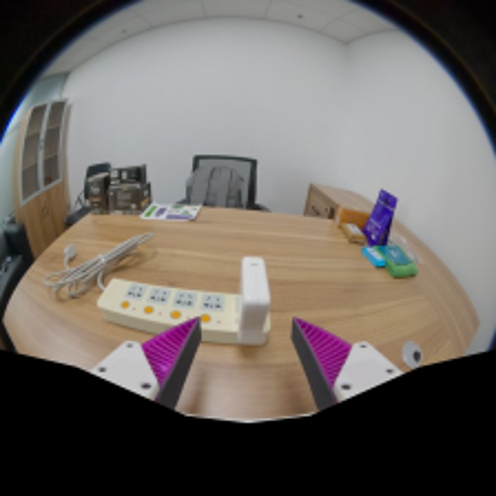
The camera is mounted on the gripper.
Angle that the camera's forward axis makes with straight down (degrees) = 59
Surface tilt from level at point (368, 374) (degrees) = 32
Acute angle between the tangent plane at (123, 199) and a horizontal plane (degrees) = 86
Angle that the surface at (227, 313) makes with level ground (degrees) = 2
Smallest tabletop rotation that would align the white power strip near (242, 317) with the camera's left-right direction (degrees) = 3
